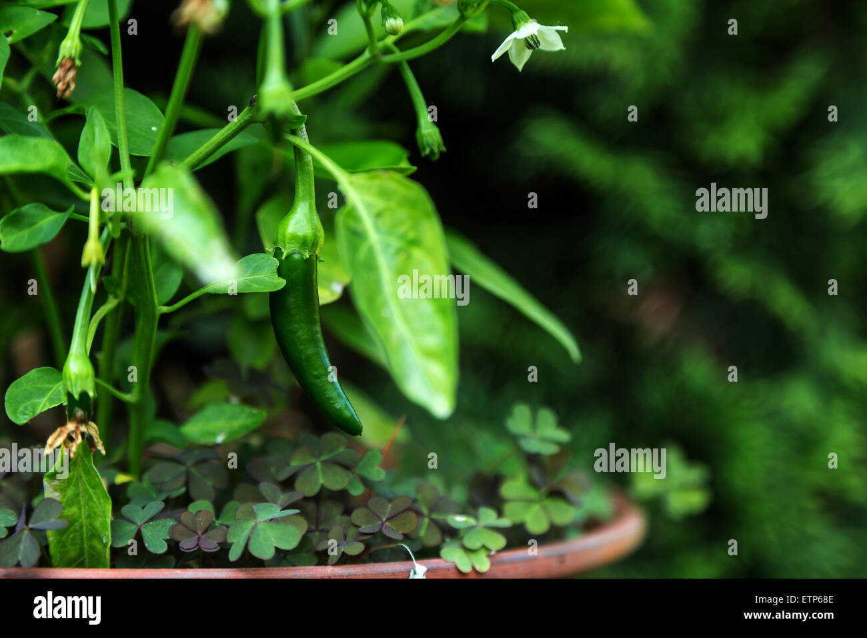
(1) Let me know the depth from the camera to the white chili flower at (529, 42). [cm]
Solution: It's roughly 24 centimetres from the lens.
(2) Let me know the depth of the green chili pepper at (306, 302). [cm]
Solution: It's roughly 24 centimetres from the lens.
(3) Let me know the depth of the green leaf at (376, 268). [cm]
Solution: It's roughly 22 centimetres from the lens.
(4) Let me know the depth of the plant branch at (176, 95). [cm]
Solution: It's roughly 23 centimetres from the lens.
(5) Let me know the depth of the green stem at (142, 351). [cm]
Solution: It's roughly 25 centimetres from the lens.
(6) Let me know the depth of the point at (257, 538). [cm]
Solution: It's roughly 25 centimetres from the lens.
